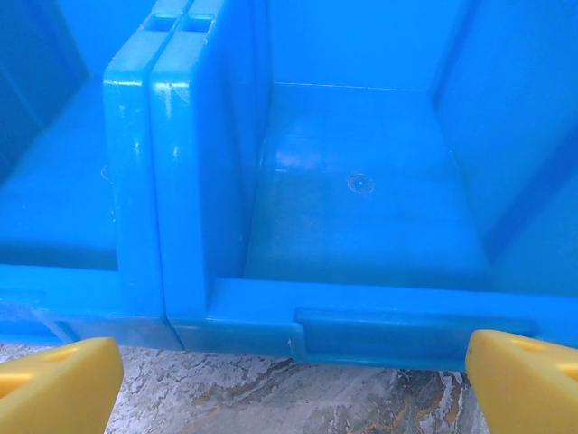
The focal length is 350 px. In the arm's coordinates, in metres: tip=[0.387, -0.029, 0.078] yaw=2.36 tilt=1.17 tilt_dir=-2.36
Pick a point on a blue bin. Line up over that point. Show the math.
Blue bin: pixel (361, 316)
Spot straight below the gripper: (290, 410)
Offset right in the picture ≈ 0.021 m
Offset up in the picture ≈ 0.013 m
Picture right, in the arm's axes = (cos(yaw), sin(yaw)) = (cos(2.36), sin(2.36)) = (-0.710, 0.704)
Picture up, in the arm's axes = (-sin(yaw), cos(yaw)) = (-0.704, -0.710)
Move = offset right × picture right + offset up × picture up = 0.021 × (-0.710, 0.704) + 0.013 × (-0.704, -0.710) = (-0.024, 0.006) m
New position = tip + move = (0.387, -0.029) + (-0.024, 0.006) = (0.363, -0.023) m
Length of the move = √((-0.024)² + 0.006²) = 0.025 m
Lined up before the move (within 0.02 m)? 0.025 ≥ 0.02, so no
